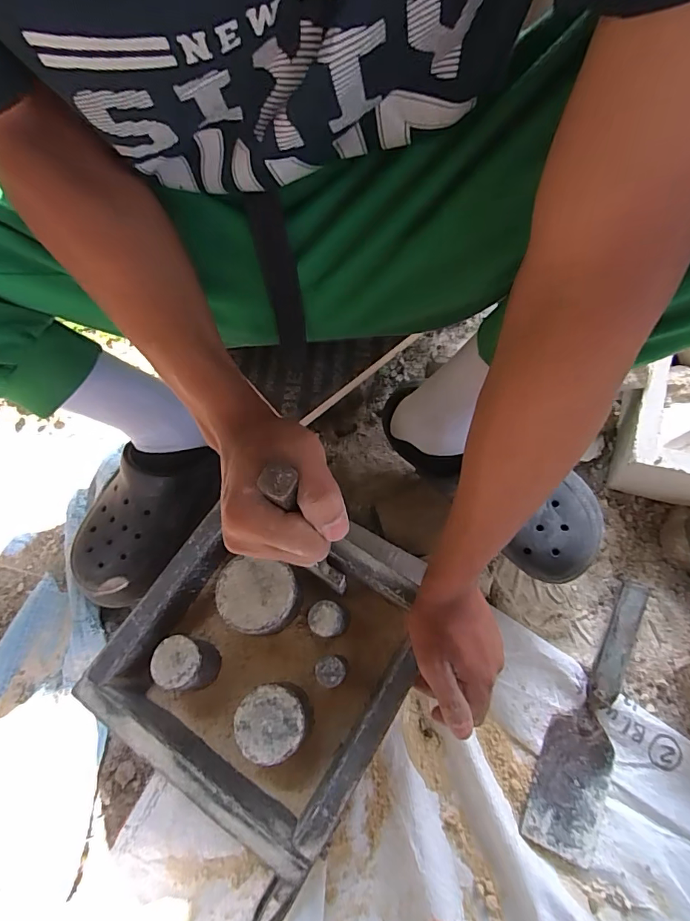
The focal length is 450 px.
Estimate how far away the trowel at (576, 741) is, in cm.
45.4
